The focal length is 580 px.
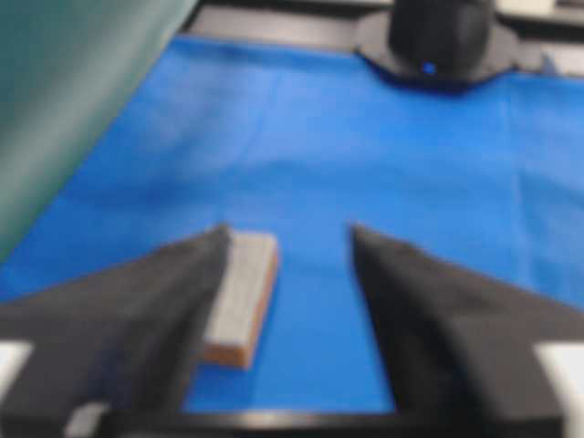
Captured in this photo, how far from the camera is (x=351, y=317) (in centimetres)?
45.8

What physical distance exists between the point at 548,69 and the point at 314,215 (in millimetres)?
408

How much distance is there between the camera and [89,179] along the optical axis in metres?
0.58

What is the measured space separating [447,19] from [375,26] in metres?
0.14

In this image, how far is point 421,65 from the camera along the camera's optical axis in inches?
28.41

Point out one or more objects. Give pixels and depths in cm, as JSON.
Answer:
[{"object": "sponge", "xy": [242, 296], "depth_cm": 43.4}]

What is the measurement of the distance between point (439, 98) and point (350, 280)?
315 mm

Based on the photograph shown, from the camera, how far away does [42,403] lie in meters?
0.09

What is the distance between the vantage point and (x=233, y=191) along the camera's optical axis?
0.58 metres

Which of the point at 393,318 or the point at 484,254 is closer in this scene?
the point at 393,318

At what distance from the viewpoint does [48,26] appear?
0.57 metres

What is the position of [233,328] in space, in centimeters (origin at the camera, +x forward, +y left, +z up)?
(41.1, 3.5, -8.0)

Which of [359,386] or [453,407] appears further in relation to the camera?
[359,386]

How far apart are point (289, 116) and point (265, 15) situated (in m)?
0.29

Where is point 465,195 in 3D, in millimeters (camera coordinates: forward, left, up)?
(565, -179, 19)

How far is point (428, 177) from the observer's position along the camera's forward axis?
587mm

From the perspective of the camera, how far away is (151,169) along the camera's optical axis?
598 mm

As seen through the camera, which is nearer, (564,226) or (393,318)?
(393,318)
